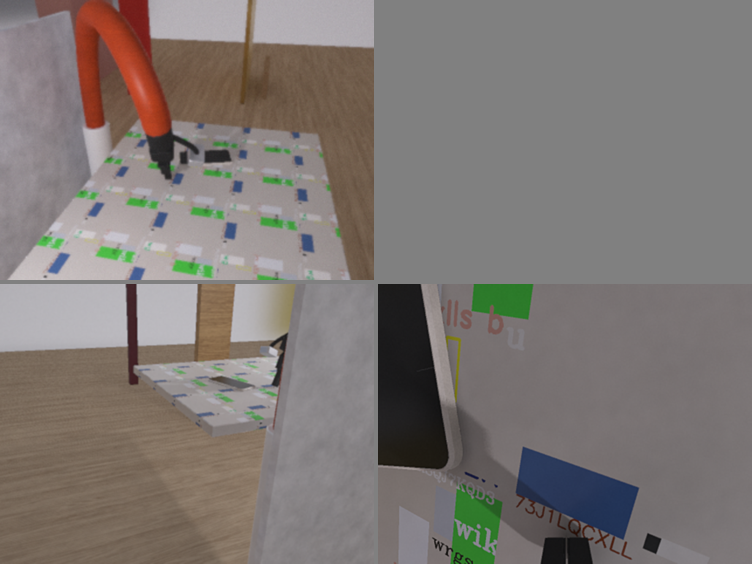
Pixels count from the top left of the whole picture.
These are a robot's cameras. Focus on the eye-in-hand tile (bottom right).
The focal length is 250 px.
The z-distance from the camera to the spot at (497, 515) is 11.9 cm.
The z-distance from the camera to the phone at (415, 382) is 11.3 cm.
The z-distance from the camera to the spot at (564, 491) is 10.2 cm.
